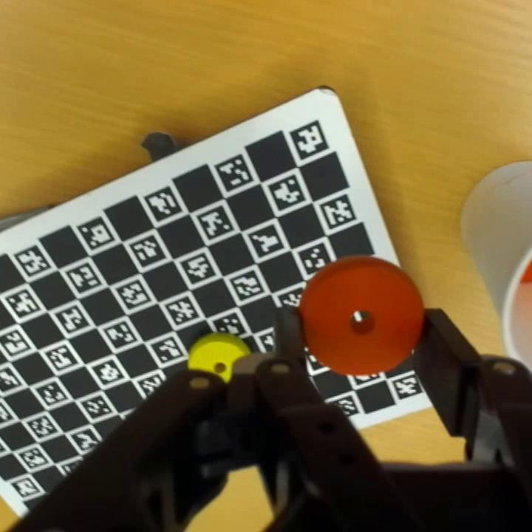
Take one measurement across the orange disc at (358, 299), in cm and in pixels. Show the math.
Physical size: about 3.6 cm
Edges: (350, 257), (374, 372)
Apparent size = sqrt((374 - 350)^2 + (372 - 257)^2) = 117 px
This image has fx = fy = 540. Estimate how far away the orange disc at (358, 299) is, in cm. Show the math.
Depth = focal length * physical size / apparent size = 540 * 3.6 / 117 = 16.6 cm
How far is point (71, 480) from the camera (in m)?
0.090
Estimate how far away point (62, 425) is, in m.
0.341
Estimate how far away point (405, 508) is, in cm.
7.6
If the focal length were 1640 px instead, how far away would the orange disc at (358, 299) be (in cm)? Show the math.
Depth = focal length * physical size / apparent size = 1640 * 3.6 / 117 = 50.5 cm
